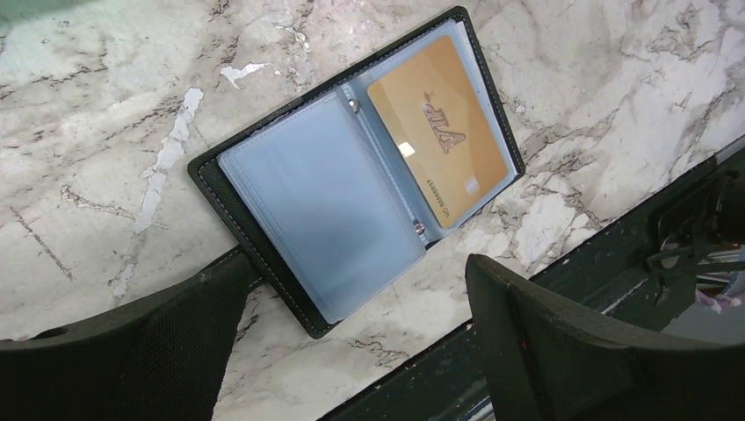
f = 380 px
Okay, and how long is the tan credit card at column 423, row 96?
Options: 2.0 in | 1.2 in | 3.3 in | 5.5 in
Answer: 3.3 in
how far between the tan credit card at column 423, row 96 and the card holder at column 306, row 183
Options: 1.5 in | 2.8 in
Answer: 2.8 in
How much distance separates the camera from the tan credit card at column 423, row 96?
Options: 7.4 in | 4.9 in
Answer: 7.4 in
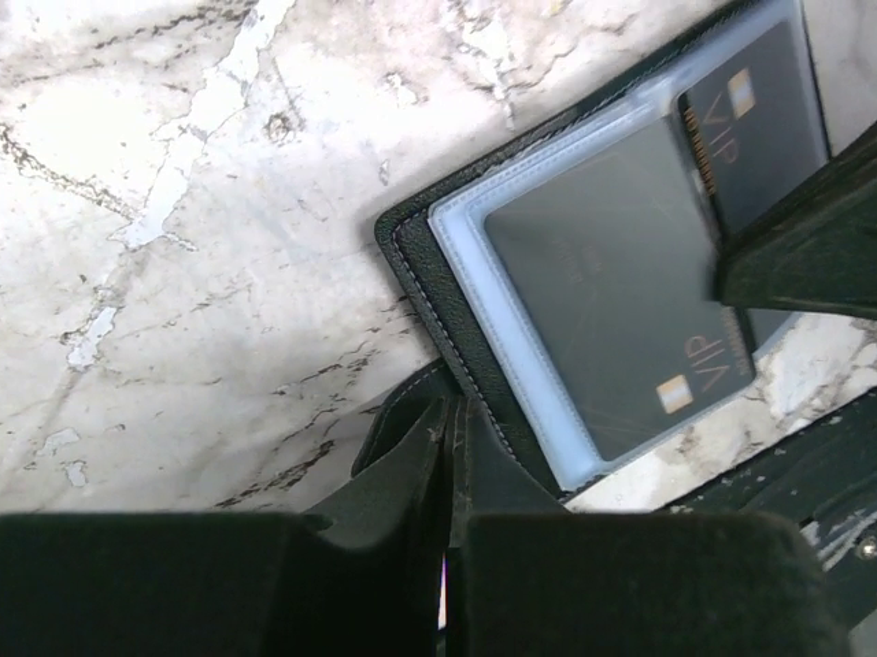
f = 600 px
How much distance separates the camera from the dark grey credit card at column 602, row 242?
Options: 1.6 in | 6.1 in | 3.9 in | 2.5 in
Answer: 6.1 in
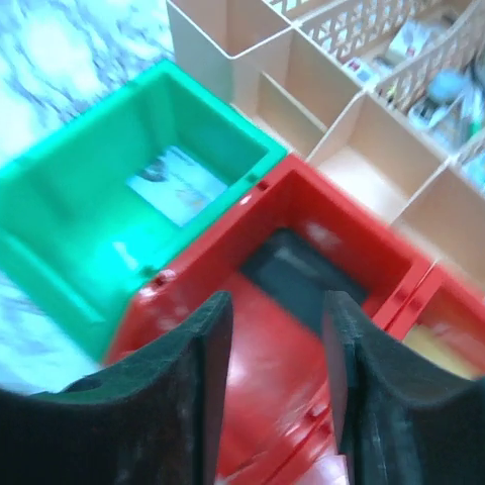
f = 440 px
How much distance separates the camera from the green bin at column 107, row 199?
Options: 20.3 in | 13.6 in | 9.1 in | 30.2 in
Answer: 13.6 in
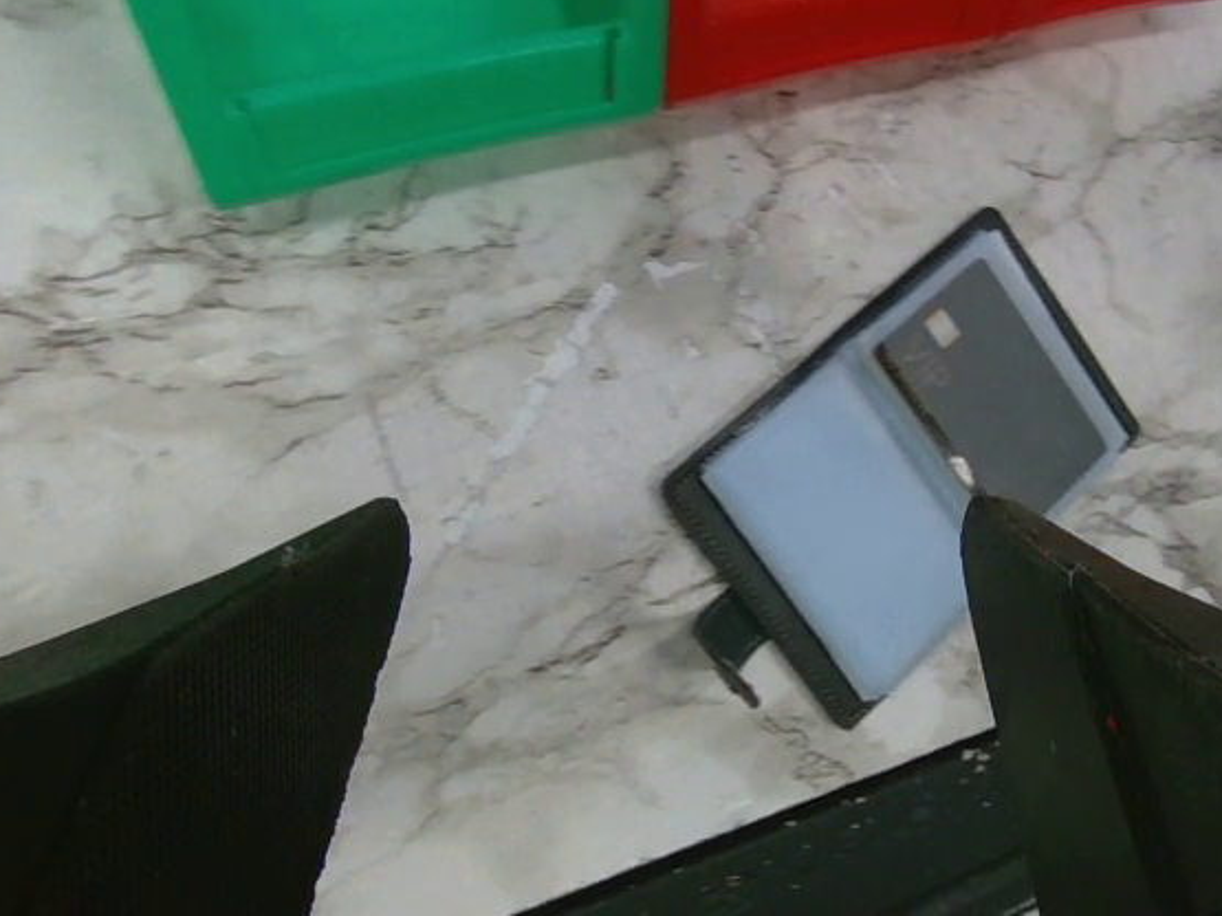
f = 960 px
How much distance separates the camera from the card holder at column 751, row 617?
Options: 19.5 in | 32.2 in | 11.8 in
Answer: 11.8 in
